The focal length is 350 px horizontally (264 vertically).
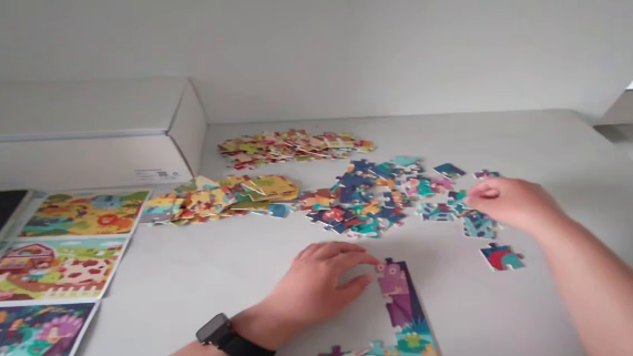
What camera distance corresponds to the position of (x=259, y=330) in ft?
1.060

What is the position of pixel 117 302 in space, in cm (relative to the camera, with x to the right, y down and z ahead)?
(-24.6, 20.7, 43.3)

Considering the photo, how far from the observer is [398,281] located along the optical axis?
0.436m

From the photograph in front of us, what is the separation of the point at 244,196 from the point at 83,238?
241mm

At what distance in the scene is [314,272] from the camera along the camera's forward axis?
14.95 inches

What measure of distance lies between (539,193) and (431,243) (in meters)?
0.168

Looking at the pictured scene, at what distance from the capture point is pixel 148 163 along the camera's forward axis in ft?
2.027

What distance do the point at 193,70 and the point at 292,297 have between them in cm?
68.2

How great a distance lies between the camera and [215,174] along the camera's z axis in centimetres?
63.8

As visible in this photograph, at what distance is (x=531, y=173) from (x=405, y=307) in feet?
1.368

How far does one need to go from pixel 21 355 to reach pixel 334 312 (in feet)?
1.164

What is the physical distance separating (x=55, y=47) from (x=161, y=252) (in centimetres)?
69.4

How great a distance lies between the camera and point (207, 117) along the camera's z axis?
79.0 centimetres

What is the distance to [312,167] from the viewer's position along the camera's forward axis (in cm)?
65.0

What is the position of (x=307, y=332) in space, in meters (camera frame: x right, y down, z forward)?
(-0.010, 0.237, 0.377)

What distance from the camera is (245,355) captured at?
312mm

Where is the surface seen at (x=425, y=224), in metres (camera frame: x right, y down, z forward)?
(0.171, 0.096, 0.522)

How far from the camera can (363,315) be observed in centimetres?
39.7
